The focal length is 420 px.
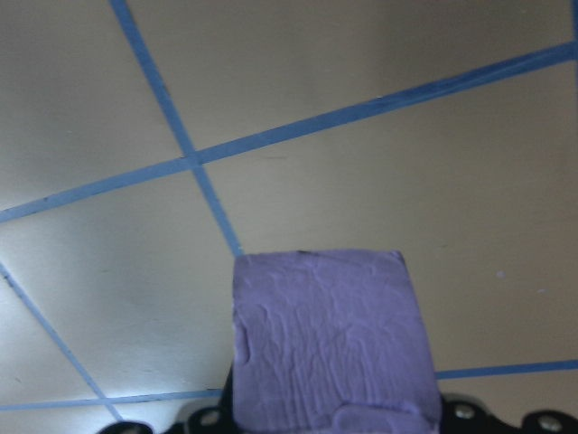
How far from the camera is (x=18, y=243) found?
0.37m

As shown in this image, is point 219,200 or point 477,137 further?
point 219,200

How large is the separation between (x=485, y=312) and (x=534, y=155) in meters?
0.13

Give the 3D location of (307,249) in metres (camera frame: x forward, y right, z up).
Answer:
(0.315, 0.011, -0.024)

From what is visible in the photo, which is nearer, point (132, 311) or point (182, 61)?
point (182, 61)

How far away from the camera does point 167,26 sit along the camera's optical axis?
0.25 m

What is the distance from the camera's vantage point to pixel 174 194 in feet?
1.02

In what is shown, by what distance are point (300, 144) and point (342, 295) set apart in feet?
0.51

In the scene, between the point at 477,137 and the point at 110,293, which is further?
the point at 110,293

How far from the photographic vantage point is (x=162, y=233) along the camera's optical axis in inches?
13.09

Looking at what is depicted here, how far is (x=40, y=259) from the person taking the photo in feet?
1.22

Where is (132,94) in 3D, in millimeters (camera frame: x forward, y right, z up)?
(277, -106, 81)

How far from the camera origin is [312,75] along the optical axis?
25.1 cm

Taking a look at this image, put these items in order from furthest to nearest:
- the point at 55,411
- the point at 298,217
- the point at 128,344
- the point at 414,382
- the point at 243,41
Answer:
the point at 55,411
the point at 128,344
the point at 298,217
the point at 243,41
the point at 414,382

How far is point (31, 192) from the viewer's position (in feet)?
1.10

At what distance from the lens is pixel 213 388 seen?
0.42 meters

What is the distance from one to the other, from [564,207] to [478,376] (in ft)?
0.54

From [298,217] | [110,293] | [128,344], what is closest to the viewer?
[298,217]

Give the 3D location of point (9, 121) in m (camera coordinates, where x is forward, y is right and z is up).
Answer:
(0.304, -0.207, 0.070)

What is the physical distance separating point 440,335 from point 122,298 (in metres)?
0.28

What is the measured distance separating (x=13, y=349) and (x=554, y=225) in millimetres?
525

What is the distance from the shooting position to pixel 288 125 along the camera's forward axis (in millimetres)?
269
